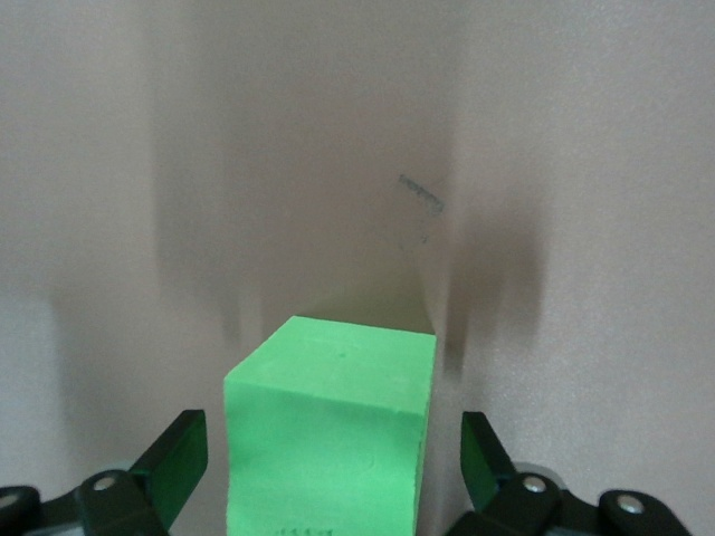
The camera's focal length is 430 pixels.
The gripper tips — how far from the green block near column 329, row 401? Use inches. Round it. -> Approximately 2 in
